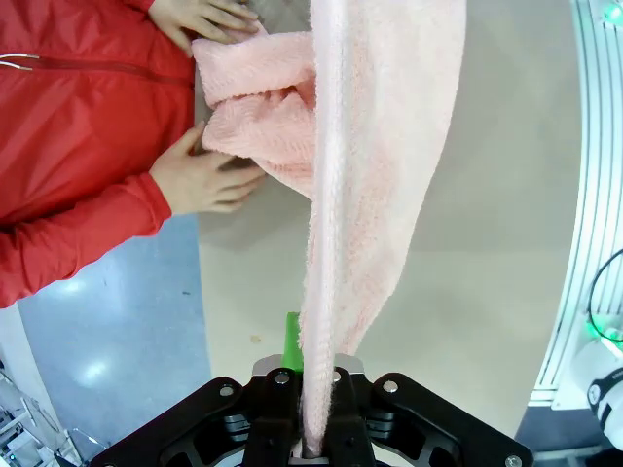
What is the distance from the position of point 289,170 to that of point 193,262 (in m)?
1.321

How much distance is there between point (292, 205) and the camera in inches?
20.78

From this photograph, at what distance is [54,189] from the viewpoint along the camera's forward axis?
355 millimetres

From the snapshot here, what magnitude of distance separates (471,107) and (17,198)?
59.0 cm

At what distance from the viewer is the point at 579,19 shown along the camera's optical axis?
17.13 inches

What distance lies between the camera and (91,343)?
2.080 meters

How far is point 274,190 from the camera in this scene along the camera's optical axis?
530 millimetres

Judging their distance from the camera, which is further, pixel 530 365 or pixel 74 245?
pixel 530 365

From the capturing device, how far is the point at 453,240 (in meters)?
0.474

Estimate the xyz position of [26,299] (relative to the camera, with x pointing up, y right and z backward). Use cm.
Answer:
(-50.7, -240.0, -226.6)

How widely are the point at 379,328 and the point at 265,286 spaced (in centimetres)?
19.5

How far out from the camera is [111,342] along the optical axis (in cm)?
200.9

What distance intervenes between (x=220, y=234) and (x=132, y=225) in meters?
0.163

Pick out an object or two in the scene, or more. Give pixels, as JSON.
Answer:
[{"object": "towel", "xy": [360, 195]}]

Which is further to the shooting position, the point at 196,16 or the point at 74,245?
the point at 196,16

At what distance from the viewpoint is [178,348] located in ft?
6.033

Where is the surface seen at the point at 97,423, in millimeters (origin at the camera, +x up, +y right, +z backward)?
(-1592, -1836, -2358)

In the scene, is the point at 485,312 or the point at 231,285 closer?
the point at 485,312
